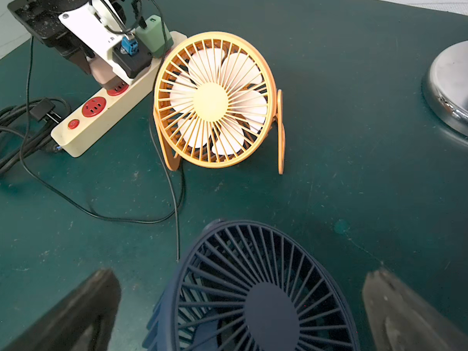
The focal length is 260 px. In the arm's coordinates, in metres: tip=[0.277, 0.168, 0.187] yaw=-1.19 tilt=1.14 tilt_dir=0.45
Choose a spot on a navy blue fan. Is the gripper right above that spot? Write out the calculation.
Navy blue fan: at (258, 304)
Spot straight below the gripper: (254, 315)
Offset right in the image ≈ 0.003 m
Offset up in the image ≈ 0.006 m
Image right, in the arm's axes = (cos(yaw), sin(yaw)) = (cos(-1.19), sin(-1.19)) = (0.372, -0.928)
Image up, in the arm's axes = (-sin(yaw), cos(yaw)) = (0.928, 0.372)
Move = offset right * image right + offset up * image up = 0.003 * (0.372, -0.928) + 0.006 * (0.928, 0.372) = (0.007, -0.001) m
Goal = tip + move = (0.277, 0.168) + (0.007, -0.001) = (0.284, 0.167) m
Length of the move = sqrt(0.007^2 + (-0.001)^2) = 0.007 m
Lined up (within 0.02 m)? 0.007 < 0.02, so yes
